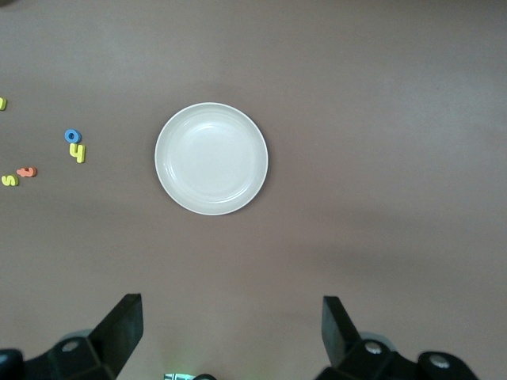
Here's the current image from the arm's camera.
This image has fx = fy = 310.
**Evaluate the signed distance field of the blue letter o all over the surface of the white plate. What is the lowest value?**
14.2 cm.

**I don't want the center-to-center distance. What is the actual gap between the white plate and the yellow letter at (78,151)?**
13.8 cm.

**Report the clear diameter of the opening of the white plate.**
18.8 cm.

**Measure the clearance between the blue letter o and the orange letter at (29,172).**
8.4 cm.

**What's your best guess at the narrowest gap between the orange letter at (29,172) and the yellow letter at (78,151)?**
7.6 cm.

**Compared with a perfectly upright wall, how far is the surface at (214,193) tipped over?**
84 degrees.

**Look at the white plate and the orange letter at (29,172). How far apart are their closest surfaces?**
23.4 cm.

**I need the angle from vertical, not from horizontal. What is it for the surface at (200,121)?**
75 degrees.

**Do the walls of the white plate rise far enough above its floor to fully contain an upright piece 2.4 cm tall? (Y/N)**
N.

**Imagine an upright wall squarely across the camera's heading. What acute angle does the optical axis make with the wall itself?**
13 degrees.

